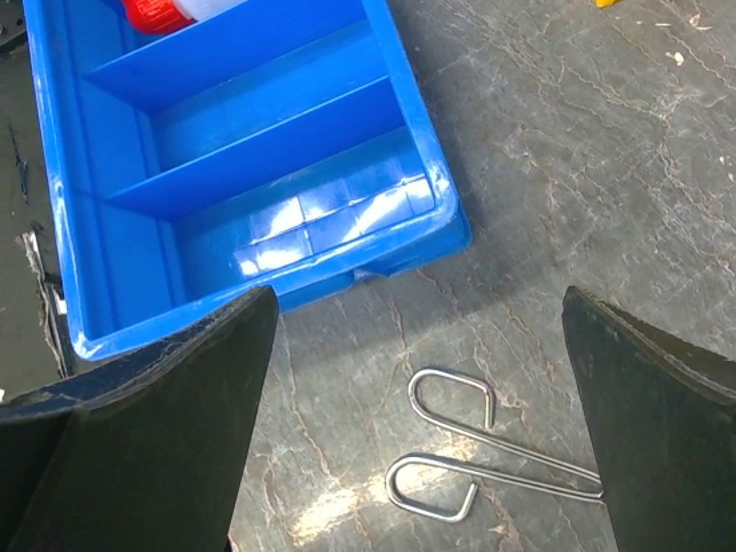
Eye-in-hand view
The side offset from the fingertips to the blue divided bin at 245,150 works out to 9.7 centimetres to the left.
The side offset from the fingertips to the red cap at 152,11 works out to 17.2 centimetres to the left.
The remaining forward travel before the fingers are even with the red cap at 152,11 is 24.5 centimetres.
Along the tool axis, the blue divided bin sits beyond the tool tip by 14.2 centimetres.
